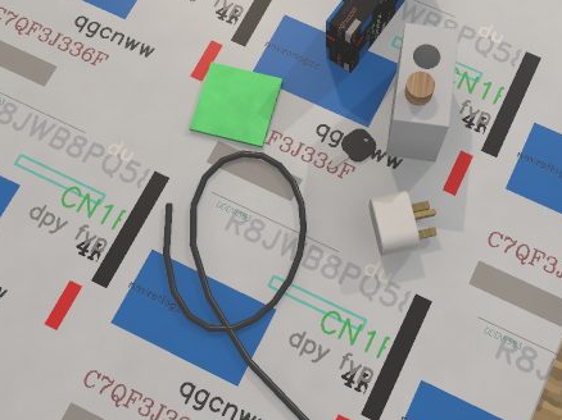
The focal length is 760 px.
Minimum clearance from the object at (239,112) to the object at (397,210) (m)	0.10 metres
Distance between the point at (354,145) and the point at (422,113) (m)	0.09 metres
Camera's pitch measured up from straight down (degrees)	17 deg
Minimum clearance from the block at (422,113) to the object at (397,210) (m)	0.04 metres
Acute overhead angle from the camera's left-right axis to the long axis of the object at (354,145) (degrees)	37 deg
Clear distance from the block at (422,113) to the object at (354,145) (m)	0.01 metres
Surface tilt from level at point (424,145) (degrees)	90 deg
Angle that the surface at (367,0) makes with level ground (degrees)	0 deg
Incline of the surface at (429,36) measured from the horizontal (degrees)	0 deg
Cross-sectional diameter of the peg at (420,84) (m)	0.02 metres
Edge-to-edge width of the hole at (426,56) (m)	0.02 metres
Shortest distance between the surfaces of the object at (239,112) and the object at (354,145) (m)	0.06 metres
